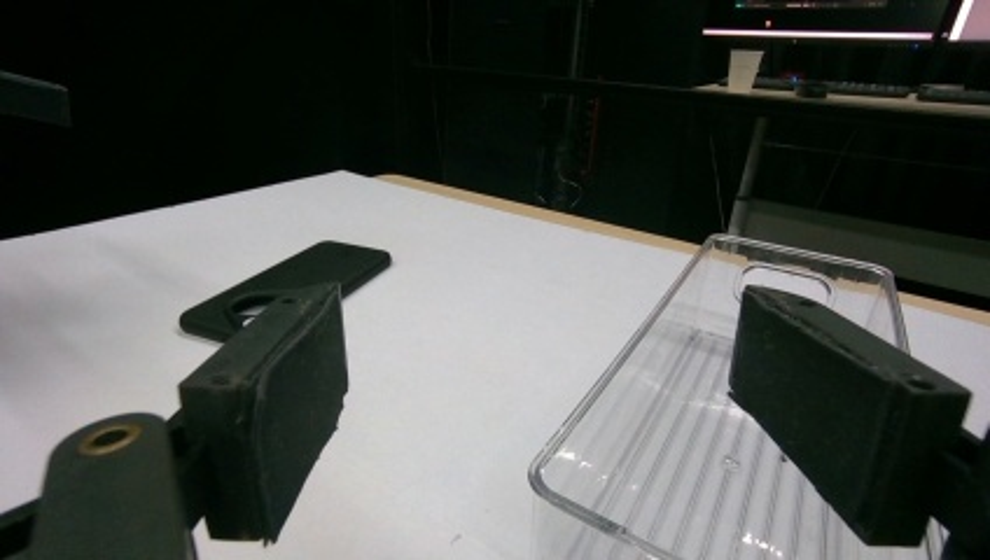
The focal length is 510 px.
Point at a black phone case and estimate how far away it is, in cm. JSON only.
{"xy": [332, 262], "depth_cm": 43.1}
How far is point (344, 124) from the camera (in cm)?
144.6
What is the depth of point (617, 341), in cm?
35.0
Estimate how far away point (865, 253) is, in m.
1.502
